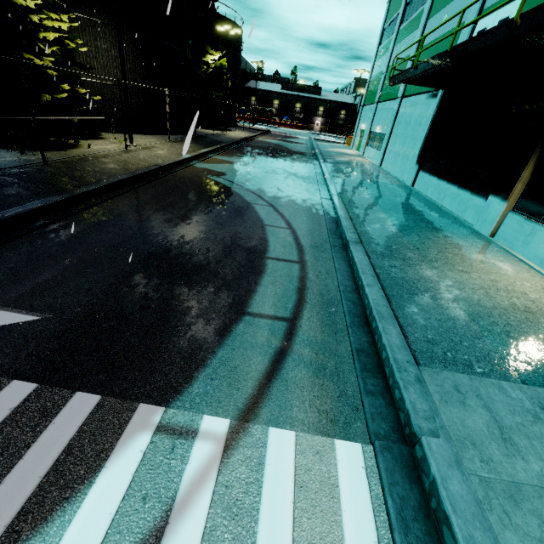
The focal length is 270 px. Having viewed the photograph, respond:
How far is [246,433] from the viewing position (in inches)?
110

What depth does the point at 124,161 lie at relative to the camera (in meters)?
12.9

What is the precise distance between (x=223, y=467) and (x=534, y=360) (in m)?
5.19

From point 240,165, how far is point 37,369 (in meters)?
14.8

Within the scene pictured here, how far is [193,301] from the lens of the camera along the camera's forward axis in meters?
4.52

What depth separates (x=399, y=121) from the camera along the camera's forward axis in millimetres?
20688

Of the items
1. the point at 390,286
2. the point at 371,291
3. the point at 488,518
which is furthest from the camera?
the point at 390,286

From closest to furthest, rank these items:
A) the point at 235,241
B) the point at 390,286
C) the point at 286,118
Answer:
the point at 390,286, the point at 235,241, the point at 286,118

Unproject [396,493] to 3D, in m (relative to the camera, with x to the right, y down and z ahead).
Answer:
(1.12, 2.00, 2.45)

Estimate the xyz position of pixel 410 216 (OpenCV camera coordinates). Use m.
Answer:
(5.46, -2.19, 10.70)

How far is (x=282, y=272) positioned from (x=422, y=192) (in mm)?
13203

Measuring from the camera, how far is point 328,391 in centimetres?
337

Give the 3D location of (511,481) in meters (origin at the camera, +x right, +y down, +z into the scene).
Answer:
(2.19, 1.92, 2.49)

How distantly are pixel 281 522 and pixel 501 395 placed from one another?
3.00 m

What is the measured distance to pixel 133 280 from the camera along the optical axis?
4.78 meters

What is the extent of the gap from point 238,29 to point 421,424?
3840 cm

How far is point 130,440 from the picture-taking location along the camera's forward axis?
2.59m

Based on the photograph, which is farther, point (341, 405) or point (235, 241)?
point (235, 241)

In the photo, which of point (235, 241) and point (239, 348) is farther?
point (235, 241)

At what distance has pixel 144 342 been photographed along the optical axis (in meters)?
3.63

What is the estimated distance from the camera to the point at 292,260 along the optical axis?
6297 mm

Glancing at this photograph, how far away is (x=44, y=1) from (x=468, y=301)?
21500 mm

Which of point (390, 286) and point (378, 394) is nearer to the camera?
point (378, 394)
